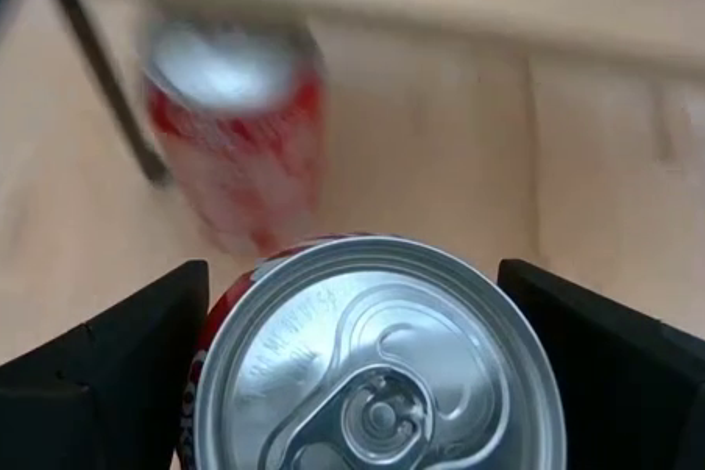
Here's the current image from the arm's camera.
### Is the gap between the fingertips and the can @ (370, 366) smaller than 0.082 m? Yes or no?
Yes

